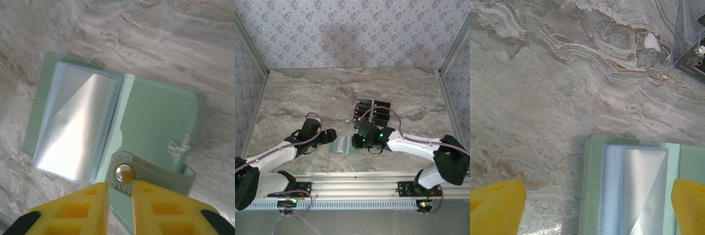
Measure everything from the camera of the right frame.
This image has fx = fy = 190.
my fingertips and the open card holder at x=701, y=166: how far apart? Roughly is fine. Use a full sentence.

The open card holder at x=701, y=166 is located 5 inches from the end effector's fingertips.

